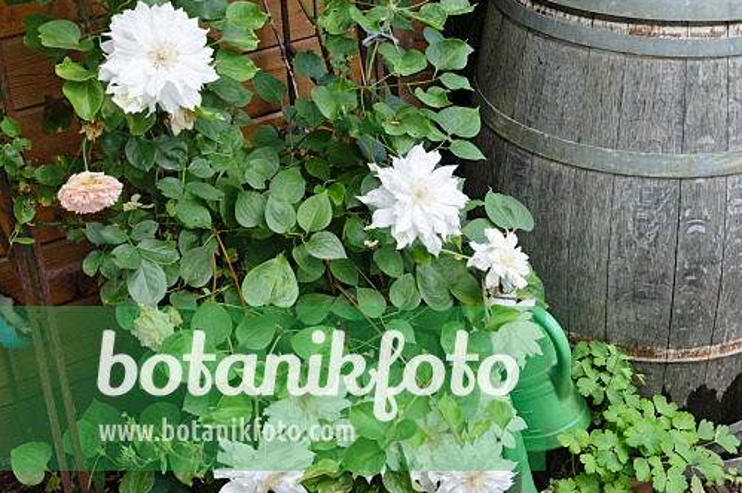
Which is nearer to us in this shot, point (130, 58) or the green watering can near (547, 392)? Going with point (130, 58).
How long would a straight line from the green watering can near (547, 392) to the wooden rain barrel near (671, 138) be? I get 1.7 ft.
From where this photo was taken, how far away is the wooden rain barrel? 8.9 ft, roughly.
